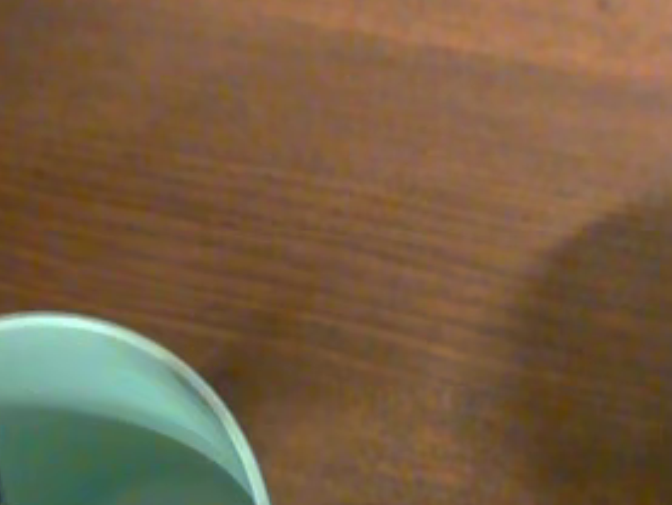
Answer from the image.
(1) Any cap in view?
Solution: no
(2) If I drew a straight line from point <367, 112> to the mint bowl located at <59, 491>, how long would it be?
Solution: They're about 5.4 inches apart.
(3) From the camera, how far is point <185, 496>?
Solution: About 7.8 inches from the camera.
